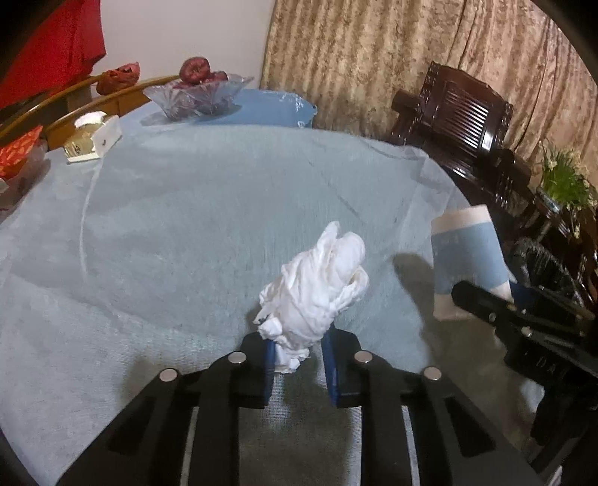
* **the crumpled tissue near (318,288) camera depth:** 0.09 meters
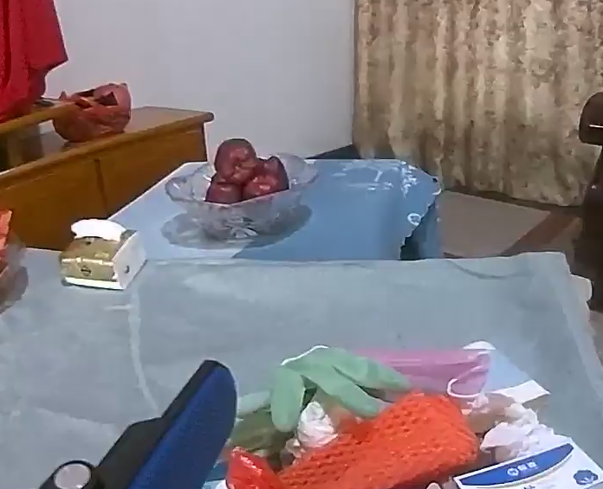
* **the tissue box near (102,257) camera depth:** 0.74 meters
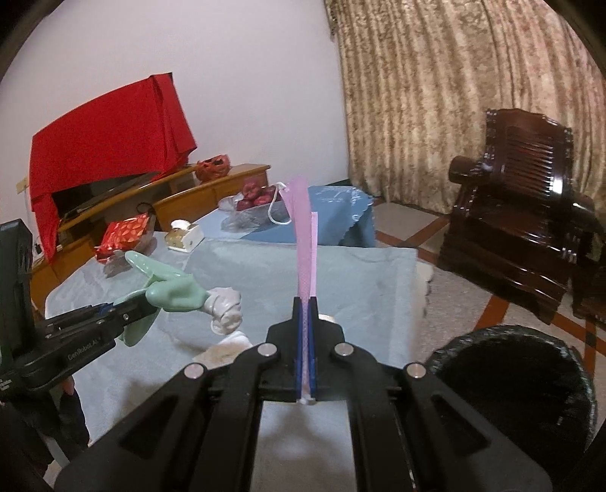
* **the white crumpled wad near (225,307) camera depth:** 0.18 meters
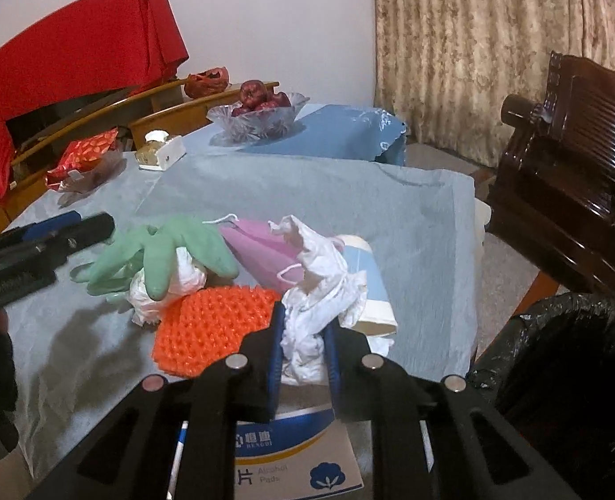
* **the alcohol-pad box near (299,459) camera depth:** 0.11 meters
